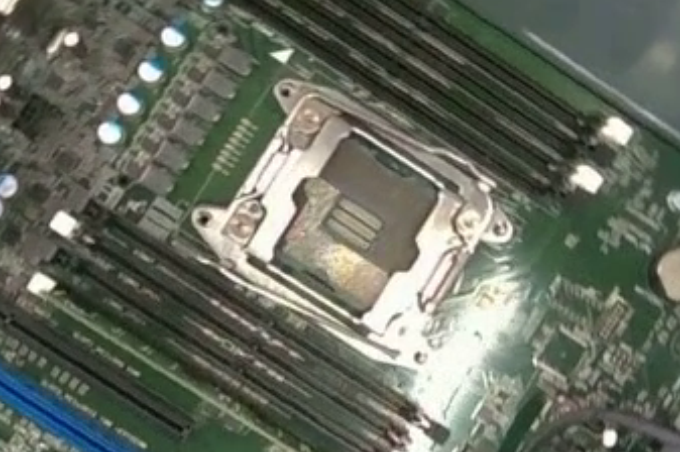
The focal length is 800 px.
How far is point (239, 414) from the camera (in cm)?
29.1
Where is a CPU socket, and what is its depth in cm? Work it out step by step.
Position in the image: (358, 220)
Opposite edges: (255, 169), (455, 281)
Apparent span = √((455 - 255)² + (281 - 169)²) = 229 px
True span ≈ 8.5 cm
Depth = focal length · true span / apparent span = 800 · 8.5 / 229 = 29.7 cm
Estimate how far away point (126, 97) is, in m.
0.285
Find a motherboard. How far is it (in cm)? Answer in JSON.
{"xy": [267, 218], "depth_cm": 28.9}
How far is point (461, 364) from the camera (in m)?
0.296
